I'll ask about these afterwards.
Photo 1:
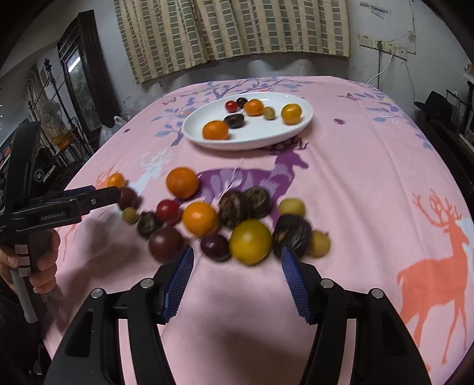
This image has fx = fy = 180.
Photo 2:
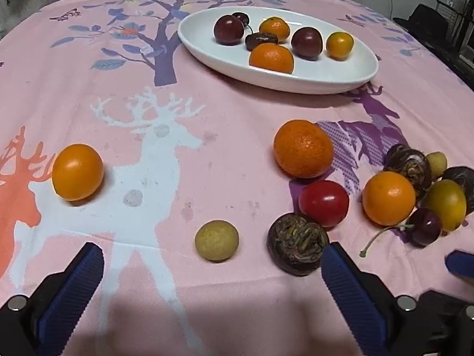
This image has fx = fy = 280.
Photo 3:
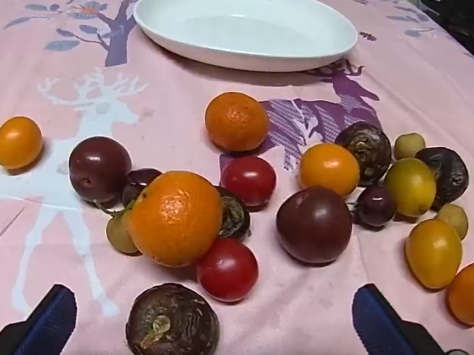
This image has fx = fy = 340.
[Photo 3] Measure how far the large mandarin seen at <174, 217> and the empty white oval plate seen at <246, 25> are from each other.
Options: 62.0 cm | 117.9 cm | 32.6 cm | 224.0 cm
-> 32.6 cm
